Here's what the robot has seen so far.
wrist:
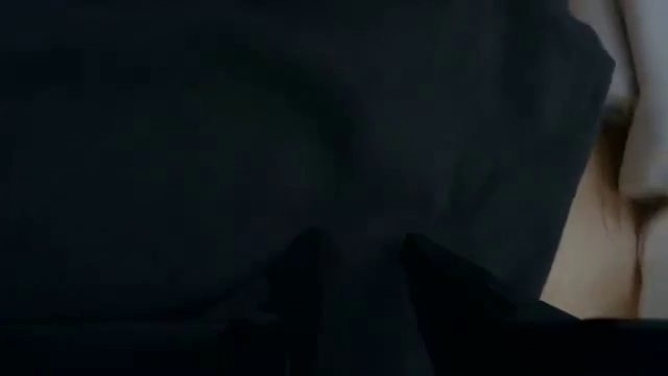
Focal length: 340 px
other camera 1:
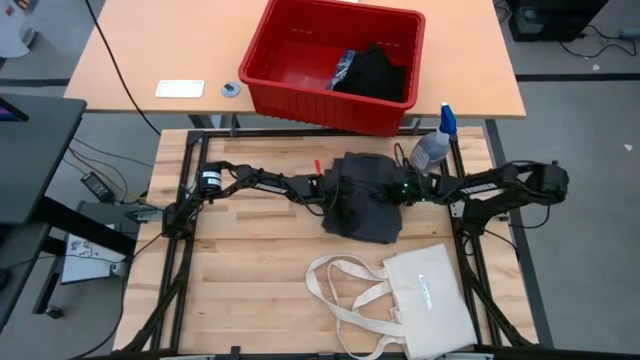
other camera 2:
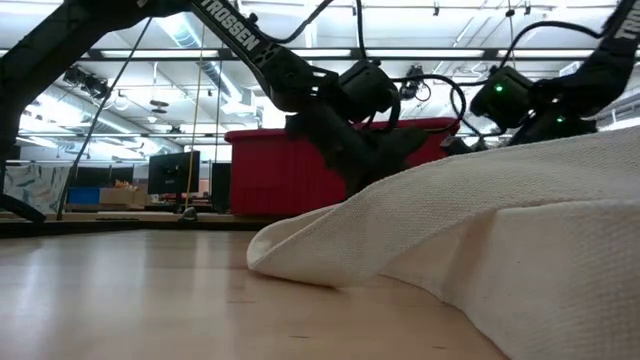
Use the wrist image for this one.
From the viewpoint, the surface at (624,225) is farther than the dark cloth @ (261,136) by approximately 63 mm.
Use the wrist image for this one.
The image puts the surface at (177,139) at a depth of 106 mm.
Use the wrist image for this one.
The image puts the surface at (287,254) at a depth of 87 mm.
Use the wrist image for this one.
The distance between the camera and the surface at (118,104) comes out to 102 mm.
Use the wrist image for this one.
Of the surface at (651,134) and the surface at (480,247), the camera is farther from the surface at (651,134).
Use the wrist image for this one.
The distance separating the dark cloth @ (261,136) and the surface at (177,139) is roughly 26 mm.
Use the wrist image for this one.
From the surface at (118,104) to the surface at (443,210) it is 119 mm.
